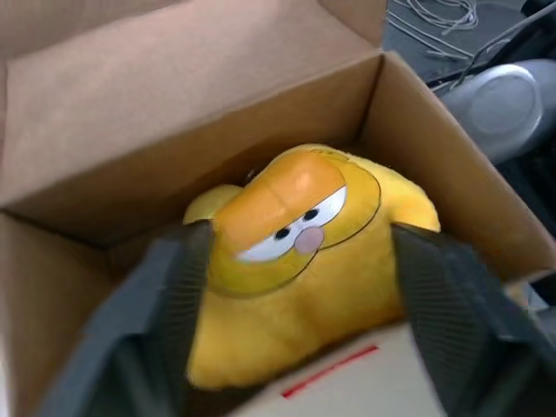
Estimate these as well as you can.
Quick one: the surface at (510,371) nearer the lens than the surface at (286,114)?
yes
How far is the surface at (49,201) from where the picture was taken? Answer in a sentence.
Its depth is about 12.0cm.
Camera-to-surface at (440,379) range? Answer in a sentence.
I'd estimate 7.5cm.
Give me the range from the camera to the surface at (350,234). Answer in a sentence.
It's roughly 11.6cm from the lens.
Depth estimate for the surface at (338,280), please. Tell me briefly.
Looks like 11.4cm.
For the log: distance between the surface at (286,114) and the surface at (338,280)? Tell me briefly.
Somewhere around 6.8cm.
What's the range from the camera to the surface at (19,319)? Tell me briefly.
Roughly 9.3cm.
